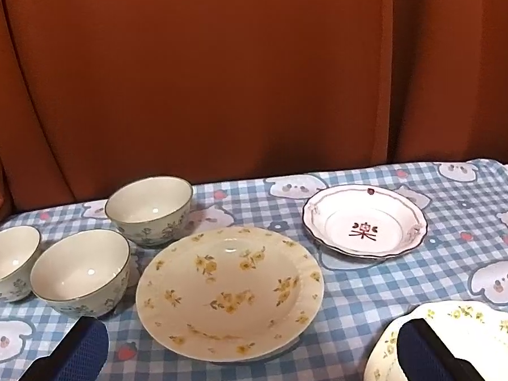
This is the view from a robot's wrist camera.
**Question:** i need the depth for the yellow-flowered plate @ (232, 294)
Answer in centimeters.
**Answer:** 39.2 cm

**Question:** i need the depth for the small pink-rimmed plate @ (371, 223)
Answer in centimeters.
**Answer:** 48.5 cm

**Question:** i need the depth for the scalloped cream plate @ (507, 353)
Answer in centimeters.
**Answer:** 26.9 cm

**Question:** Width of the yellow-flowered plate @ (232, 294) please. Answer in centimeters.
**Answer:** 19.8 cm

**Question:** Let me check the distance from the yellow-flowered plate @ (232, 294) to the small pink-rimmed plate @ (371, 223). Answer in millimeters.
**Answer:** 231 mm

